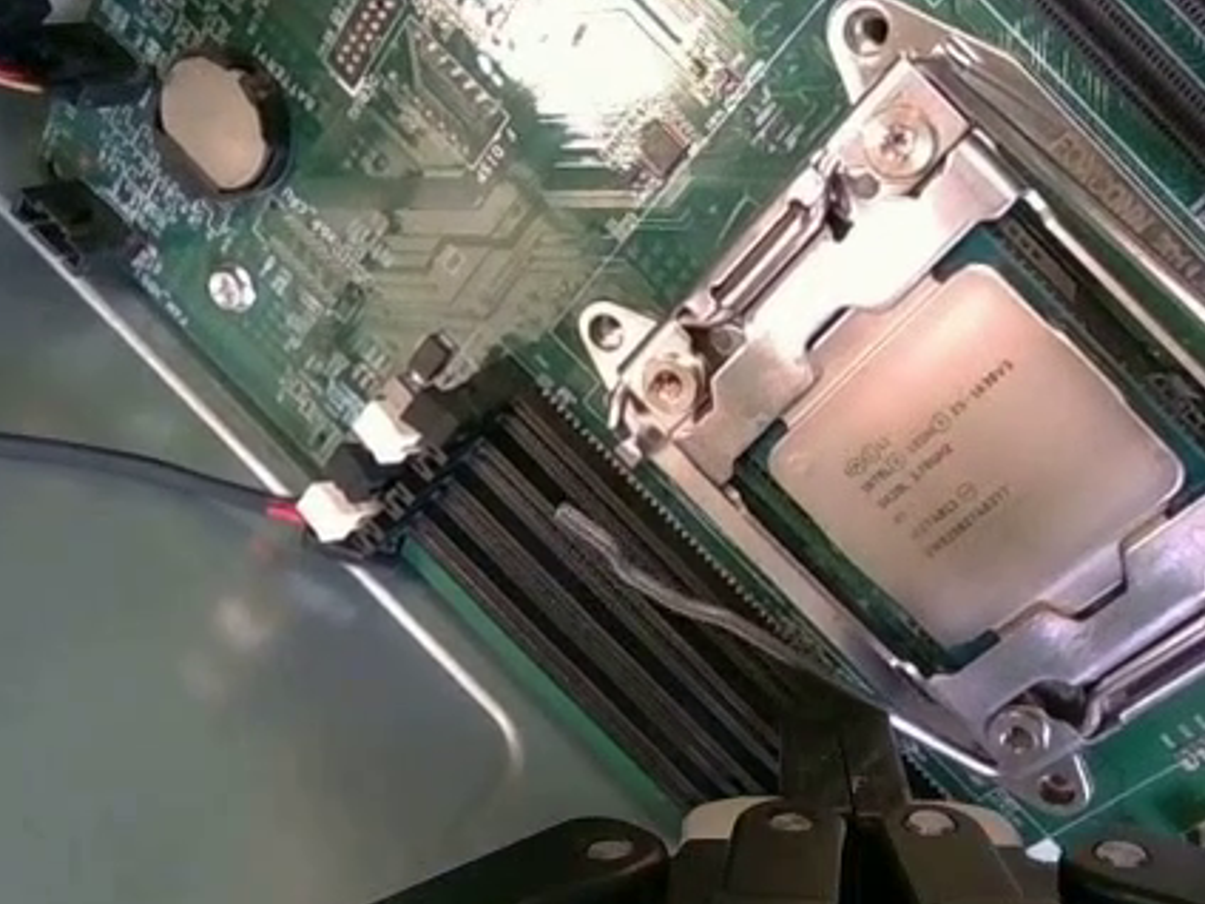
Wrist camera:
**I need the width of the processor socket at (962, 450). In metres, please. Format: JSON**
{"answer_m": 0.050}

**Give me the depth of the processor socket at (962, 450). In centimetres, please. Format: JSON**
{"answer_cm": 14.5}

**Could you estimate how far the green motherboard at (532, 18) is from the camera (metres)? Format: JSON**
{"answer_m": 0.153}

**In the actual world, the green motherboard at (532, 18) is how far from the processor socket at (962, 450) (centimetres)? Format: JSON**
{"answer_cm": 8.3}

